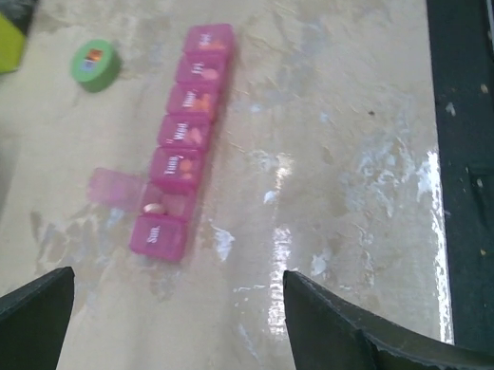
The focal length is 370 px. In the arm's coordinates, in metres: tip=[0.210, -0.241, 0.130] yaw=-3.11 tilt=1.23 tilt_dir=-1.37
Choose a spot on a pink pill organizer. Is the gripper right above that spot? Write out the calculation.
Pink pill organizer: pixel (167, 203)
Spot straight below the gripper: (258, 310)
Offset right in the picture ≈ -0.065 m
Offset up in the picture ≈ 0.085 m
Picture right, in the arm's axes = (cos(yaw), sin(yaw)) = (cos(-3.11), sin(-3.11)) = (-1.000, -0.032)
Picture up, in the arm's axes = (-sin(yaw), cos(yaw)) = (0.032, -1.000)
Move = offset right × picture right + offset up × picture up = -0.065 × (-1.000, -0.032) + 0.085 × (0.032, -1.000) = (0.068, -0.083) m
Target = tip + move = (0.210, -0.241) + (0.068, -0.083) = (0.278, -0.324) m
Distance to move = √(0.068² + (-0.083)²) = 0.107 m
Lined up (within 0.02 m)? 0.107 ≥ 0.02, so no
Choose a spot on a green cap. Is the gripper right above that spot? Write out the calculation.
Green cap: pixel (95, 63)
Spot straight below the gripper: (258, 310)
Offset right in the picture ≈ -0.140 m
Offset up in the picture ≈ 0.238 m
Picture right, in the arm's axes = (cos(yaw), sin(yaw)) = (cos(-3.11), sin(-3.11)) = (-1.000, -0.032)
Picture up, in the arm's axes = (-sin(yaw), cos(yaw)) = (0.032, -1.000)
Move = offset right × picture right + offset up × picture up = -0.140 × (-1.000, -0.032) + 0.238 × (0.032, -1.000) = (0.148, -0.234) m
Target = tip + move = (0.210, -0.241) + (0.148, -0.234) = (0.358, -0.475) m
Distance to move = √(0.148² + (-0.234)²) = 0.277 m
Lined up (within 0.02 m)? 0.277 ≥ 0.02, so no
